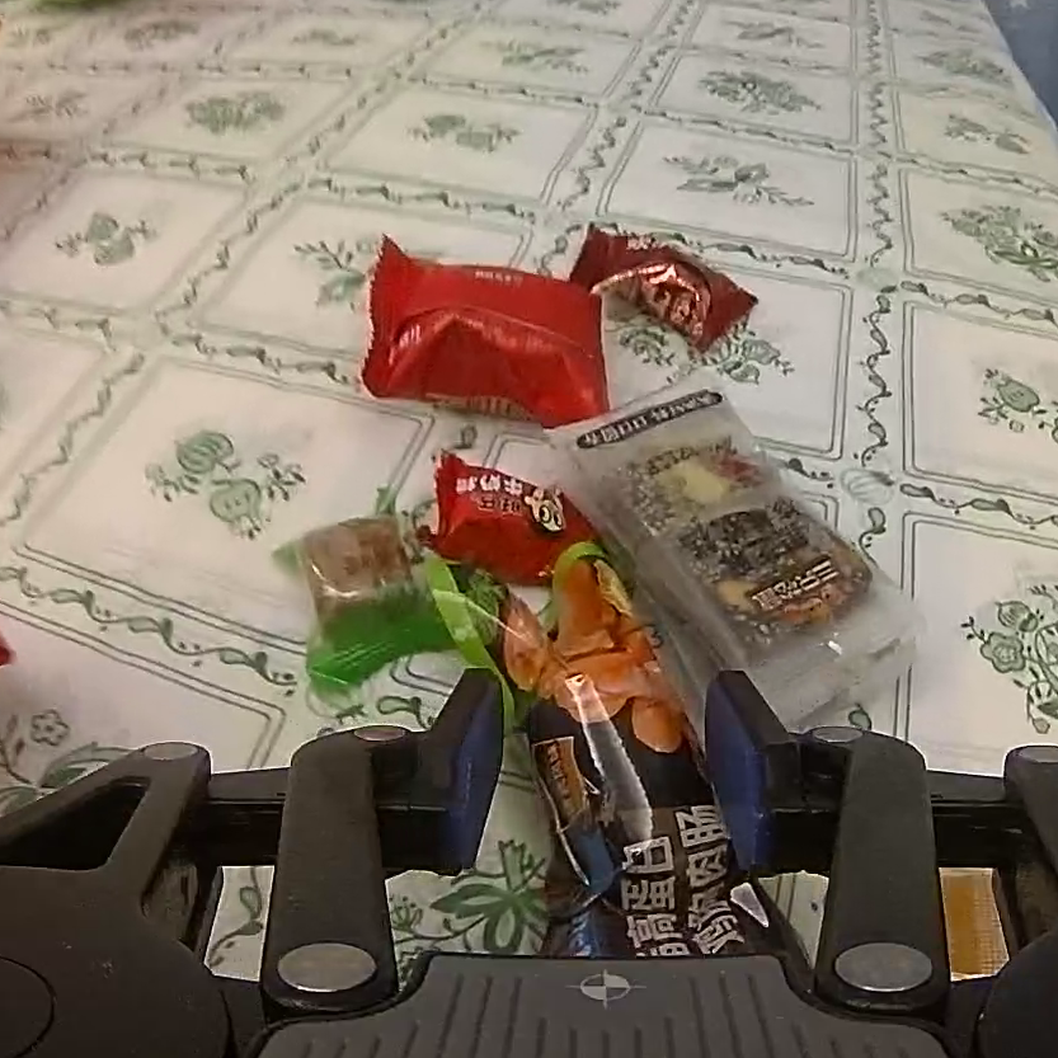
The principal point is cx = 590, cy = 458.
Q1. so where's the red snack packet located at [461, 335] relative to the camera? x, y, z please, in centimetres, axes x right, y down, z forward.
A1. (-3.2, -3.0, 21.6)

